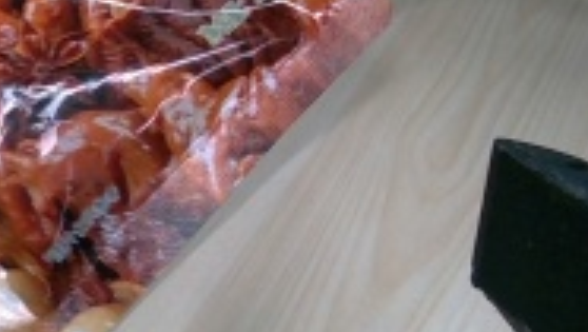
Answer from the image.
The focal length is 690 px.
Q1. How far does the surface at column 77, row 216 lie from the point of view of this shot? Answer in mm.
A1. 166mm

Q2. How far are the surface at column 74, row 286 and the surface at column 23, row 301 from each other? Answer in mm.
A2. 13mm

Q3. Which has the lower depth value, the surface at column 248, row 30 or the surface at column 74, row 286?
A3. The surface at column 74, row 286

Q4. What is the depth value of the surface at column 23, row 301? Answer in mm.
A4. 157mm

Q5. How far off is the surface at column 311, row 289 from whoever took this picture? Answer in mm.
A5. 190mm

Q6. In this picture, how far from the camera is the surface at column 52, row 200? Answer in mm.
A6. 163mm

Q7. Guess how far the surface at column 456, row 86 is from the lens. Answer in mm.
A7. 261mm

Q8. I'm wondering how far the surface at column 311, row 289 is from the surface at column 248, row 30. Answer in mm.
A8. 74mm

